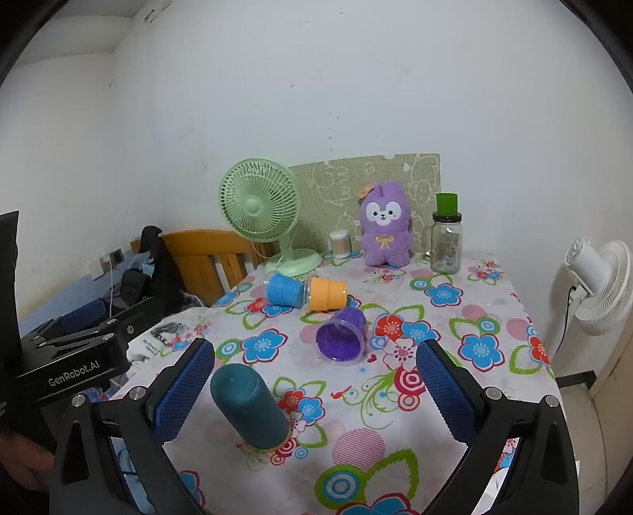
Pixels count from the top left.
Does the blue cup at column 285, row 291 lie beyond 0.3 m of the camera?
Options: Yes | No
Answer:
Yes
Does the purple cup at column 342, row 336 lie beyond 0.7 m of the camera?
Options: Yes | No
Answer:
No
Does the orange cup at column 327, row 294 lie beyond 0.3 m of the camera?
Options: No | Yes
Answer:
Yes
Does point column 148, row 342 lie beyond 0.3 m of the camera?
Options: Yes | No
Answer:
Yes
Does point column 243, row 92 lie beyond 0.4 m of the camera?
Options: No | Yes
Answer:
Yes
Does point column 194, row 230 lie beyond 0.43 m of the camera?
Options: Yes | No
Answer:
Yes
